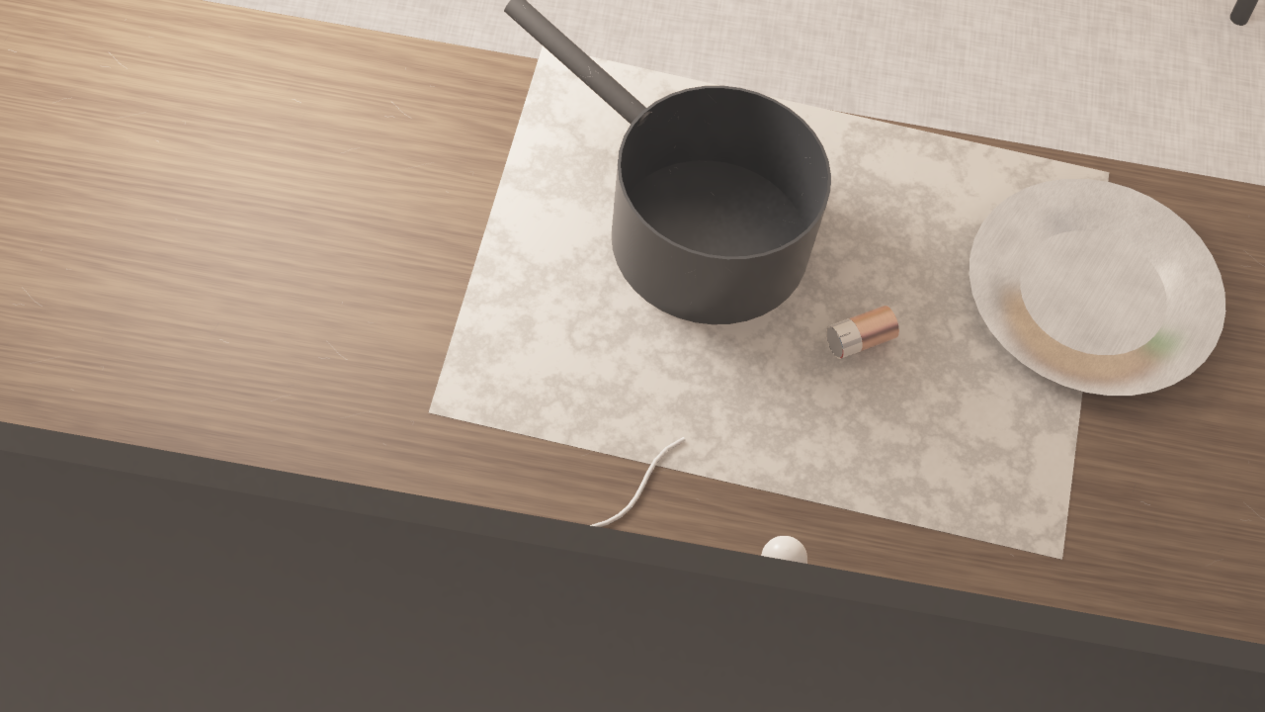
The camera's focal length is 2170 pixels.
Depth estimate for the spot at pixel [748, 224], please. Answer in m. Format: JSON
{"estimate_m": 2.12}
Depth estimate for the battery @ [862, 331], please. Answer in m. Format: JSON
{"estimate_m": 2.03}
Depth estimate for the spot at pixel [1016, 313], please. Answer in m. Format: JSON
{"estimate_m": 2.08}
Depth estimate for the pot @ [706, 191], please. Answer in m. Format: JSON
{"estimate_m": 2.13}
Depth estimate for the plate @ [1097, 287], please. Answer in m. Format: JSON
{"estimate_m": 2.11}
